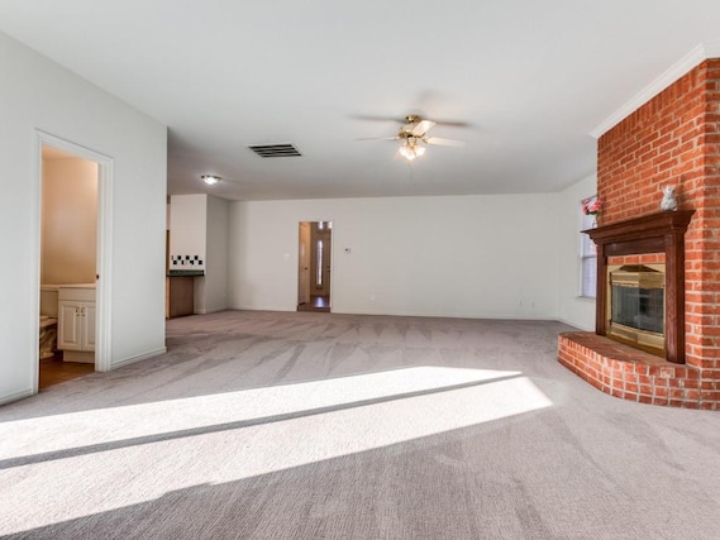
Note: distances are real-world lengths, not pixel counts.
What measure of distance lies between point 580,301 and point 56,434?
7063mm

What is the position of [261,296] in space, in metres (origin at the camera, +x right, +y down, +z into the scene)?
(-2.31, 0.62, 8.68)

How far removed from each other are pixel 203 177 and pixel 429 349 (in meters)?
4.85

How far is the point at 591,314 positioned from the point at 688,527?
206 inches

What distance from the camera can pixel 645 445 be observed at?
2.14m

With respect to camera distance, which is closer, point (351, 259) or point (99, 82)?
point (99, 82)

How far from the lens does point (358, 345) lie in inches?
189

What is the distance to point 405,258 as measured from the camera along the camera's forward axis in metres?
8.08

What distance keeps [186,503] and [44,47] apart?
3.28 meters

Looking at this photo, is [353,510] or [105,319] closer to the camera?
[353,510]

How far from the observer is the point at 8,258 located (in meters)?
2.62

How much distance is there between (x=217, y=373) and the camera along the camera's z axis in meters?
3.44

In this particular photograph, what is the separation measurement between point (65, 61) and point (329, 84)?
2078 mm

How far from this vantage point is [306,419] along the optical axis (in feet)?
8.01

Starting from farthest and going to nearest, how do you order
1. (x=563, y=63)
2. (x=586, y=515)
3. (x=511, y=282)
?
(x=511, y=282) → (x=563, y=63) → (x=586, y=515)

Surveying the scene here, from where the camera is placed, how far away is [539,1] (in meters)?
2.21

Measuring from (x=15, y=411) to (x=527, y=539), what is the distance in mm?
3137

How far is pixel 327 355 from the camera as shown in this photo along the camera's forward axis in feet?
13.9

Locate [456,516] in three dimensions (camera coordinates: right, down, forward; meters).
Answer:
(0.38, 0.97, 1.48)

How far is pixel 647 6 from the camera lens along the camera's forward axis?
225cm

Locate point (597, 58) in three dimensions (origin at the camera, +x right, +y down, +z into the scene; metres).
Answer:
(1.76, -1.56, 2.80)

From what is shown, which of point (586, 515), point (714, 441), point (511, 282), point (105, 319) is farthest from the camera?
point (511, 282)

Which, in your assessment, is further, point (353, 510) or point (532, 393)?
point (532, 393)
